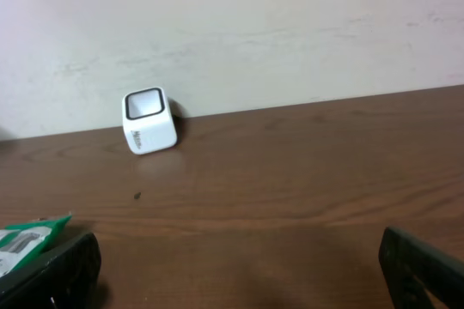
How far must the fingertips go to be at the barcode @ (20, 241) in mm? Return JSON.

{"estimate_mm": 322}

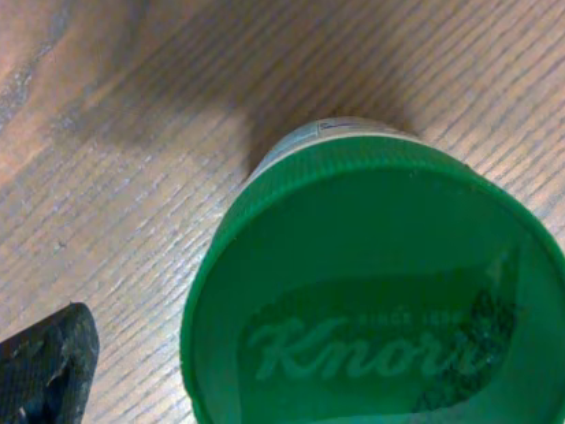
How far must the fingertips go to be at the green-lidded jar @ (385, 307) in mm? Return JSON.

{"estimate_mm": 27}

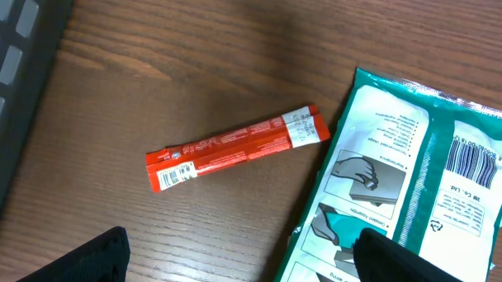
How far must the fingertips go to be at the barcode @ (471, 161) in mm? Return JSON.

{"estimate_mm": 209}

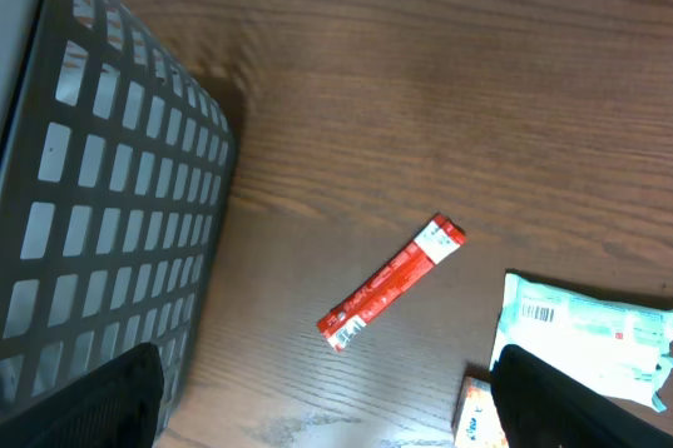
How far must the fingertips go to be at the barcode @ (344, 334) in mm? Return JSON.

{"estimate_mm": 297}

